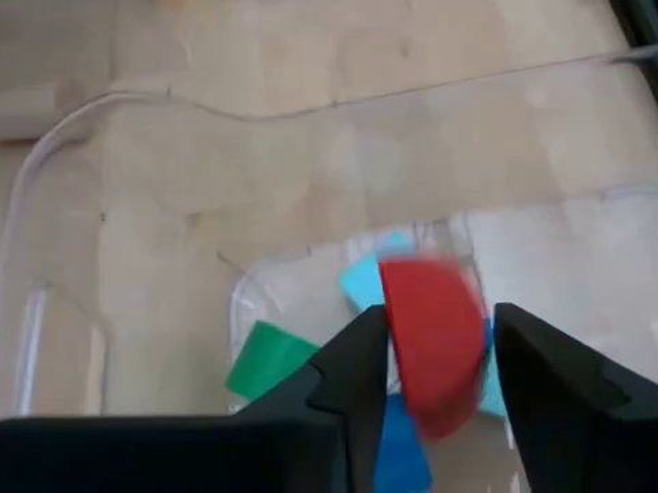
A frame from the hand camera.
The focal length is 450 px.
Q: Tell me the width of the red block at (x=432, y=341) in the real world.
A: 2.0 cm
Q: Depth of the red block at (x=432, y=341) from the viewer?
A: 9.7 cm
Q: length the red block at (x=432, y=341) please
A: 4.1 cm
